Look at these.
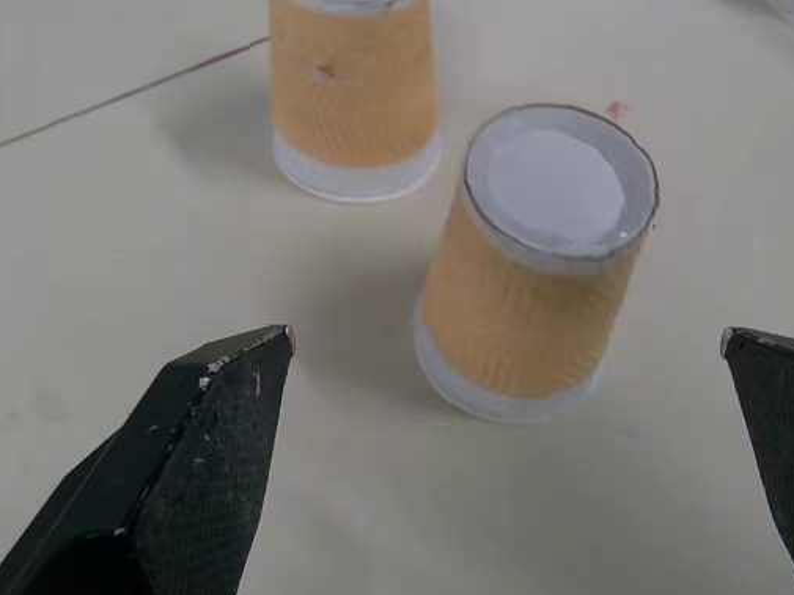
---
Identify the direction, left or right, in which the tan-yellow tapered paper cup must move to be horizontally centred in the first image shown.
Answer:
Left
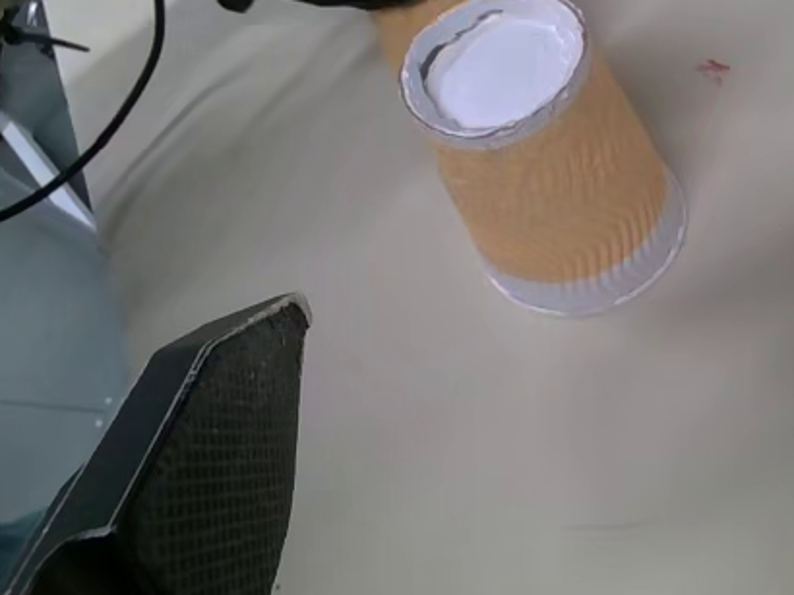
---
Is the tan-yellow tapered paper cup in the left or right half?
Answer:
Right
